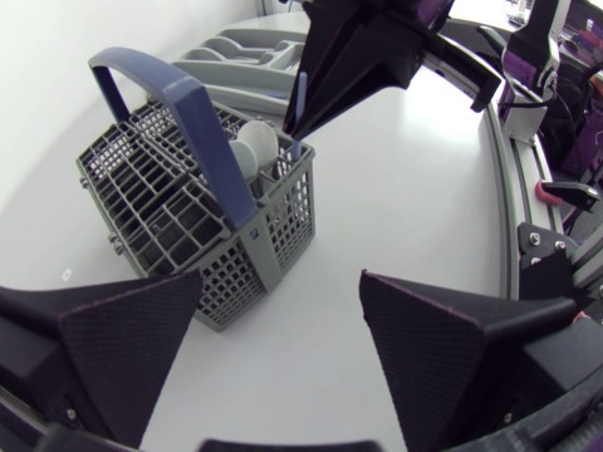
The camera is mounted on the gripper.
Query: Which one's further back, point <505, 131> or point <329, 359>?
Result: point <505, 131>
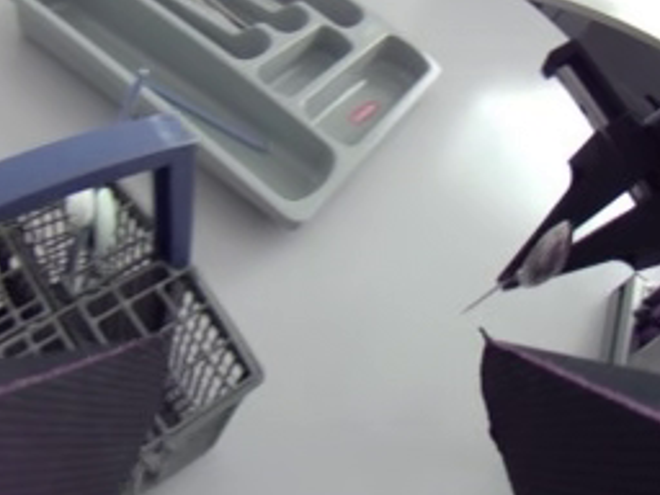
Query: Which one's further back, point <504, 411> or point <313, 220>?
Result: point <313, 220>
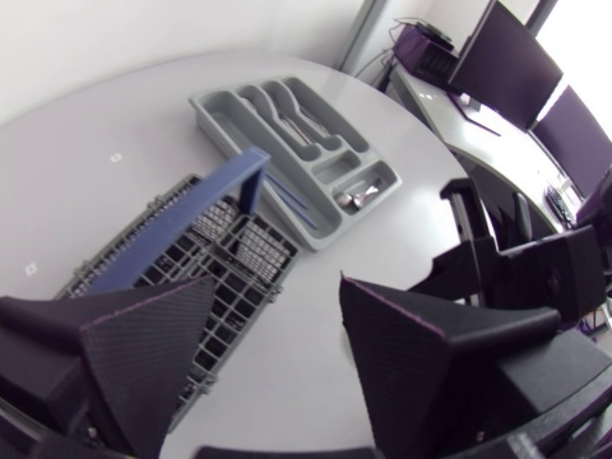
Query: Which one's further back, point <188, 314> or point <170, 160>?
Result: point <170, 160>
